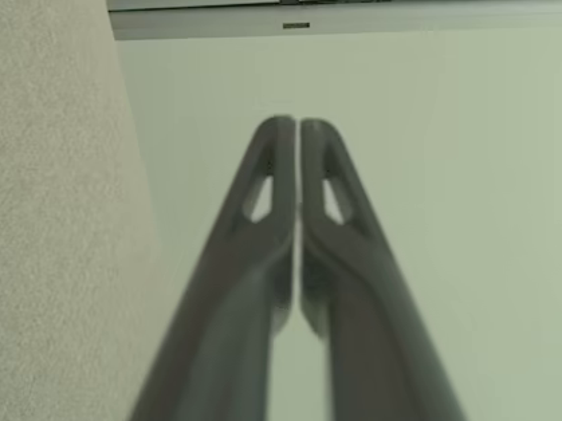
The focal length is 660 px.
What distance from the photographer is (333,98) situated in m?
0.893

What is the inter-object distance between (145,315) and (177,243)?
1.847 ft

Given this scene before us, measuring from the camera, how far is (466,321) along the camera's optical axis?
45.70 inches

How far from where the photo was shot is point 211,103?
0.908m

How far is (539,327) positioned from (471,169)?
368mm

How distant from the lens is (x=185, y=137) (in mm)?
945

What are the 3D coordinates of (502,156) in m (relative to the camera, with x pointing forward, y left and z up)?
(0.943, -0.317, 0.079)

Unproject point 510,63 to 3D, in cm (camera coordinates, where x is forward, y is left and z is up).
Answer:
(84.9, -30.2, 19.3)

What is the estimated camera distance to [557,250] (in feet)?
3.452

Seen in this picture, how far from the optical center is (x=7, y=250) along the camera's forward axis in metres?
0.296

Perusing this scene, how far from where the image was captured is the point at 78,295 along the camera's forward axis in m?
0.377

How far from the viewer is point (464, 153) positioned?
3.093ft

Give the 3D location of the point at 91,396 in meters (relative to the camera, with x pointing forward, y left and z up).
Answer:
(0.405, 0.112, -0.108)

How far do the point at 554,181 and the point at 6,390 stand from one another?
853 mm

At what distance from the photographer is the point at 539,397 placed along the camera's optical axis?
128.2 cm
